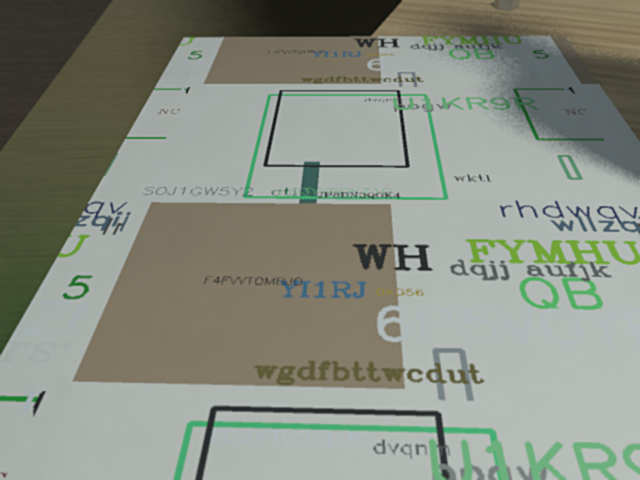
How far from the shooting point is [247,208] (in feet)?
0.724

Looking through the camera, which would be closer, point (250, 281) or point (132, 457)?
point (132, 457)

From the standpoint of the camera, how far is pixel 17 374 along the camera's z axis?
6.46 inches

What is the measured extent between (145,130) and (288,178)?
74 mm

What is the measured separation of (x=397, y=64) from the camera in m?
0.315

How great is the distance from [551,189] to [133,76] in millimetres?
207

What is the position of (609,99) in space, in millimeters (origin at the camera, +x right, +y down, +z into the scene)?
(130, -63, 280)

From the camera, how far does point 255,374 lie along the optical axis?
0.163m

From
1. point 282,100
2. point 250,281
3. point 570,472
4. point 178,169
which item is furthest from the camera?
point 282,100

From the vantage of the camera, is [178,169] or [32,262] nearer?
[32,262]

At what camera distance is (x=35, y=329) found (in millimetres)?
177

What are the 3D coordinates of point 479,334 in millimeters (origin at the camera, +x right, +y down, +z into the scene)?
(44, 26, 172)

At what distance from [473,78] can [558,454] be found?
20.3 centimetres

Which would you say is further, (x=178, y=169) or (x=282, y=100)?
(x=282, y=100)

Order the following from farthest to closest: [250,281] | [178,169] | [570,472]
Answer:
[178,169], [250,281], [570,472]

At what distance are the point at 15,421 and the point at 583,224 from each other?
0.588 feet

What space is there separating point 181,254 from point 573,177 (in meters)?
0.145

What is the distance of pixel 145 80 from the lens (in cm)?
30.8

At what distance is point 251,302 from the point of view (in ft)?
0.602

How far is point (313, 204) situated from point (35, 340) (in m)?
0.099

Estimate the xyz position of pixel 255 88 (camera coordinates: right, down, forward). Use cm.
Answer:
(-3.1, -7.2, 29.7)

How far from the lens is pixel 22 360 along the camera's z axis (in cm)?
16.8

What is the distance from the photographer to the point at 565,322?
0.573 ft
